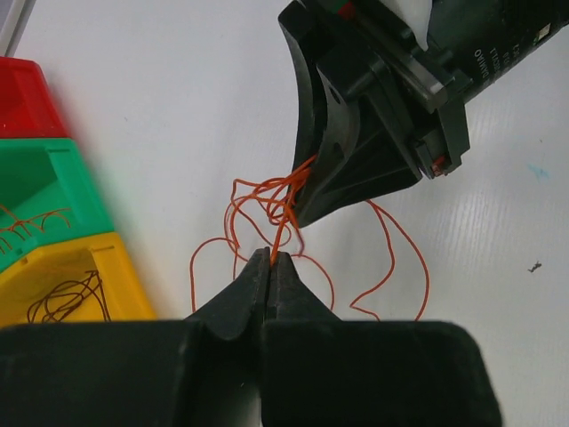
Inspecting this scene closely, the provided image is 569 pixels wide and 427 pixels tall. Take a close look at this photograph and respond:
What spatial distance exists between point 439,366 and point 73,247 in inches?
13.43

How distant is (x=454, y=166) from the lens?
168 mm

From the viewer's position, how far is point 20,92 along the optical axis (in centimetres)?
37.0

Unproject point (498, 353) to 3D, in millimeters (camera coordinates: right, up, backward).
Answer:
(173, -111, -282)

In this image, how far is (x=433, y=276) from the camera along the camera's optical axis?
303 millimetres

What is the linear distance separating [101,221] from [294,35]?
28.3cm

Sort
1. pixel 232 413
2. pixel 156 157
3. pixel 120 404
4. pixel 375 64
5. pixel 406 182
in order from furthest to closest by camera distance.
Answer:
pixel 156 157
pixel 406 182
pixel 375 64
pixel 232 413
pixel 120 404

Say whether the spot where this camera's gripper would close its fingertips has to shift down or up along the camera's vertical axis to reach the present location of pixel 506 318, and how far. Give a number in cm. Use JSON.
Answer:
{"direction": "down", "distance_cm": 6.7}

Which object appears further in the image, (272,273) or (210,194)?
(210,194)

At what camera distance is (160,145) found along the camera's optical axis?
0.380 m

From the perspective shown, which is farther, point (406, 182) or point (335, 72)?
point (406, 182)

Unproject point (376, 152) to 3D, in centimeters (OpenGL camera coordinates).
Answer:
(4.5, 3.3, -17.6)

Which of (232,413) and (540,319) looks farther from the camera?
(540,319)

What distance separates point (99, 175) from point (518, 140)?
0.428 m

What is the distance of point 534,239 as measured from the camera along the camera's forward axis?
29.5 cm

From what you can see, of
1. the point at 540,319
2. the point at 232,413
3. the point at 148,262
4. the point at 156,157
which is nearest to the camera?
the point at 232,413

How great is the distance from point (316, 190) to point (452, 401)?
155 millimetres

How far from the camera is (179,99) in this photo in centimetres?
38.8

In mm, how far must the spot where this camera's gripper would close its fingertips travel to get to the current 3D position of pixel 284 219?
58

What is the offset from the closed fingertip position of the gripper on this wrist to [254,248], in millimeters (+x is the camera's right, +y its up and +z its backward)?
(-25, -13, -188)

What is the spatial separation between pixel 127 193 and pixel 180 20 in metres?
0.217

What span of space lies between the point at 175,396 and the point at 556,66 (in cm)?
42.2

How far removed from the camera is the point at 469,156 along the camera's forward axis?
31.9 cm

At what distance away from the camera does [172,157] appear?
37.4cm

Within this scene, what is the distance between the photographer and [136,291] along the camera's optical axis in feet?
1.032

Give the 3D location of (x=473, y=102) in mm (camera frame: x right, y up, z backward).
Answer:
(178, 110, -329)

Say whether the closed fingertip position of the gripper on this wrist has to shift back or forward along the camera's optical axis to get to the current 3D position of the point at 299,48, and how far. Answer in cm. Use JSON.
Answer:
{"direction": "back", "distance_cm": 1.8}
